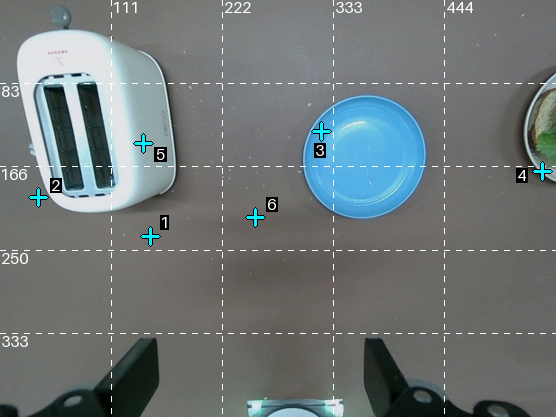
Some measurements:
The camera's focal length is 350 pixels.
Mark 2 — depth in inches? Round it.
25

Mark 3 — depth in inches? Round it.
22

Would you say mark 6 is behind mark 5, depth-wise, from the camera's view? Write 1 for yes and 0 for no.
1

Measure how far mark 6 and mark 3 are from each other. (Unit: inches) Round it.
7

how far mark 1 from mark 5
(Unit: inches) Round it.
9

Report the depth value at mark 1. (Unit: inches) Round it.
25

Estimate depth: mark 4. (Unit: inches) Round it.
22

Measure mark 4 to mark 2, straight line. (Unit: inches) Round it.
34

